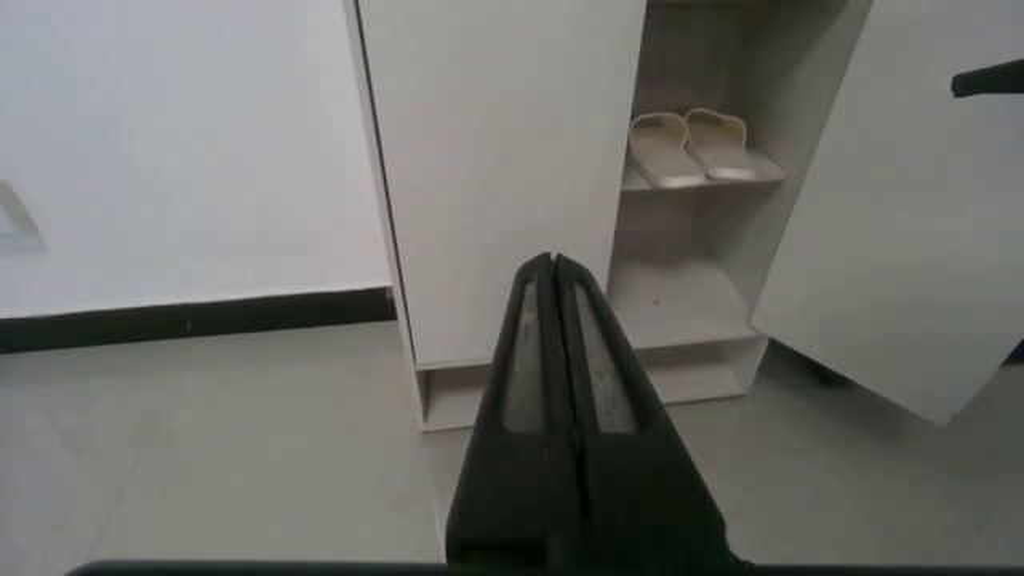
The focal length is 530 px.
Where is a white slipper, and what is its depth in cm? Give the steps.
Pixel: (716, 130)
Edge pixels: (685, 144), (744, 144)
Apparent size = 744 − 685 = 59 px
Actual size ≈ 8.2 cm
Distance = focal length × actual size ÷ apparent size = 530 × 8.2 ÷ 59 = 73.7 cm
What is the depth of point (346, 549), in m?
0.686
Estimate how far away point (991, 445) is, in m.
0.822
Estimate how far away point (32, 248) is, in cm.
80.8
